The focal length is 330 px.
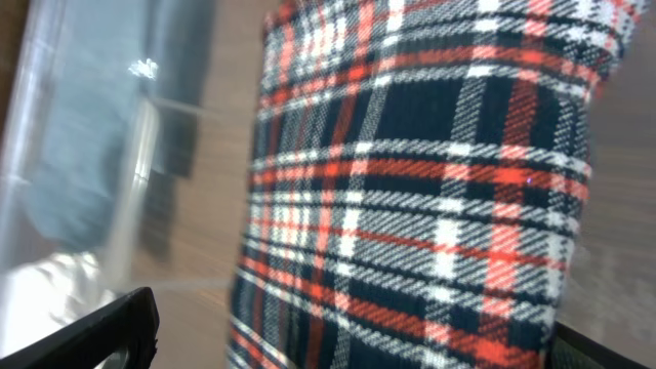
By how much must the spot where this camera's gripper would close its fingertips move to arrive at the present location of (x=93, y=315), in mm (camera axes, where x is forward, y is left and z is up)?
(-22, 51, 6)

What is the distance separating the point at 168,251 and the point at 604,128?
0.299 meters

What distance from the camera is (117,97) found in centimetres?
27.1

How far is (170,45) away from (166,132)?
72mm

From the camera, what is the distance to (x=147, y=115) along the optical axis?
0.271m

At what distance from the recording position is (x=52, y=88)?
0.319 meters

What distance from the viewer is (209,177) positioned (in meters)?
0.265

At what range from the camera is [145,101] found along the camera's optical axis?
26.9 centimetres

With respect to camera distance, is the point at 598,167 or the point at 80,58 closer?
the point at 598,167

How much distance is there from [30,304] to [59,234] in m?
0.133

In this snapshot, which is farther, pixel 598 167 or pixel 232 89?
pixel 232 89

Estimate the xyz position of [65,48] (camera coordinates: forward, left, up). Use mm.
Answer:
(316, 250, 129)

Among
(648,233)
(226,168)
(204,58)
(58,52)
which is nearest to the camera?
(648,233)

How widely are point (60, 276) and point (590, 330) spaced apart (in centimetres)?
39.3

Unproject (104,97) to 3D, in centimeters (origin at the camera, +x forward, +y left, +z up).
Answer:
(27.7, 18.5, 7.2)

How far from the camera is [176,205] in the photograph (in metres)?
0.280

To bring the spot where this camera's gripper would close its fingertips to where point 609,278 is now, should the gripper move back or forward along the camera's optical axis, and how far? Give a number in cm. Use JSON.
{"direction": "forward", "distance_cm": 4.4}

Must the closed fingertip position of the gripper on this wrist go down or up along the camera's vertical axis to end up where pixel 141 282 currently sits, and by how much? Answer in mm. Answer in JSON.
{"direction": "down", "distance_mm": 52}

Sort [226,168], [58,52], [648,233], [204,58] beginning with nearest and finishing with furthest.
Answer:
1. [648,233]
2. [226,168]
3. [204,58]
4. [58,52]

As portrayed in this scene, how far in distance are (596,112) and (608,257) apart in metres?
0.064

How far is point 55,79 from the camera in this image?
1.045 feet

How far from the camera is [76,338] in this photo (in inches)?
2.49

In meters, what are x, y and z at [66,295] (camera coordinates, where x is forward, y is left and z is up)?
(0.290, 0.228, -0.099)

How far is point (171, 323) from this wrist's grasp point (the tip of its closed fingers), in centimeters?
22.4

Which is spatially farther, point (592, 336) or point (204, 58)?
point (204, 58)

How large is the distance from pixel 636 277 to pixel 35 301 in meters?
0.442

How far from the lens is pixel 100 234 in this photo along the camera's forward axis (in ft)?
0.855
